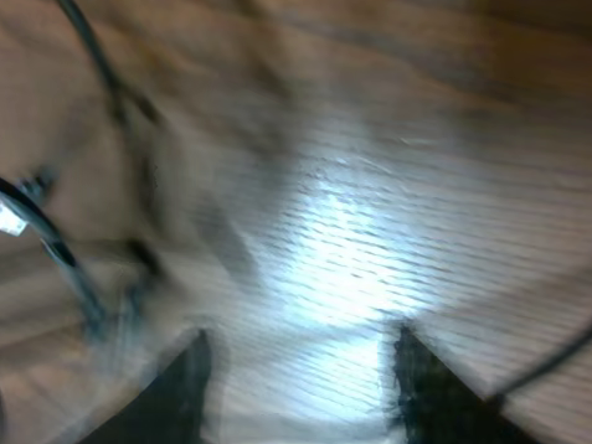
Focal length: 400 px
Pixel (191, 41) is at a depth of 14.7 cm.
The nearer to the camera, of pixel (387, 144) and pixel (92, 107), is pixel (387, 144).
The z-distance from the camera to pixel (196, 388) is 8.0 cm.
